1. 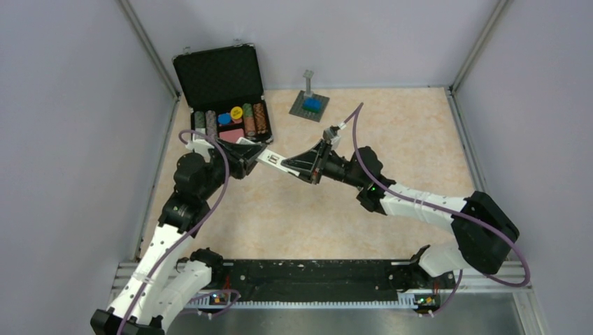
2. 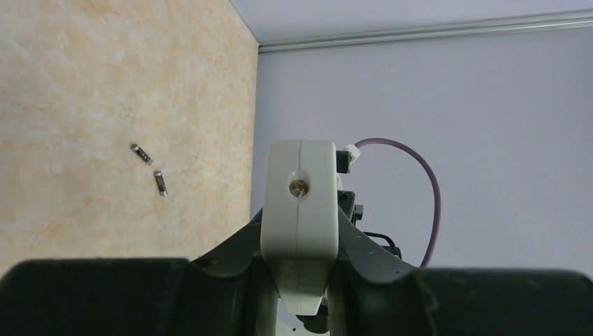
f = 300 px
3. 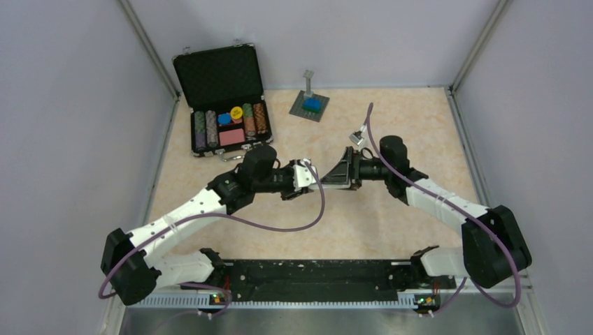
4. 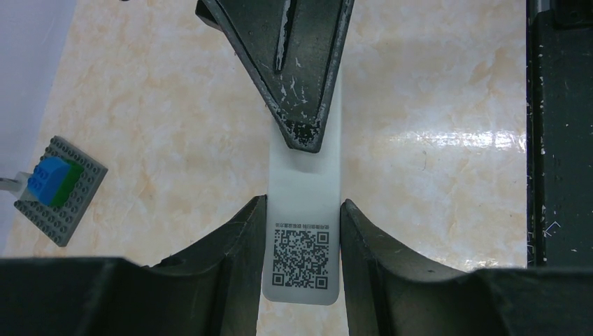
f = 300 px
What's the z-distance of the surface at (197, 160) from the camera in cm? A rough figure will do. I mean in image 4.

40 cm

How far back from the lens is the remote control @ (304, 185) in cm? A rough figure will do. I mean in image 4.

14 cm

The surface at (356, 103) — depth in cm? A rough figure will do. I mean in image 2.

90 cm

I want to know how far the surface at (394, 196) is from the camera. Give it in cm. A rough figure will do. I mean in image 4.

32 cm

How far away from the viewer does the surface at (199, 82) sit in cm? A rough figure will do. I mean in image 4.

43 cm

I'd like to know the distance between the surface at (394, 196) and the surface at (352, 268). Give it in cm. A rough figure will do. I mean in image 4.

24 cm

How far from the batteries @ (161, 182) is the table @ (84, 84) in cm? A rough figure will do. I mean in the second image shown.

18 cm

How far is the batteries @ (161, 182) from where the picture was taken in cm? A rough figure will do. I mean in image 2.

49 cm

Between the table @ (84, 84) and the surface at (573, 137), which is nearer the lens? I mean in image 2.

the table @ (84, 84)

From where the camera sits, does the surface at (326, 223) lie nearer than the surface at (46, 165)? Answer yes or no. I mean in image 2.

yes

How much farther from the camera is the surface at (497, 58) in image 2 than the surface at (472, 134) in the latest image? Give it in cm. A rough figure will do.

52 cm

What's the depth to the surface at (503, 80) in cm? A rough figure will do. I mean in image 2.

82 cm

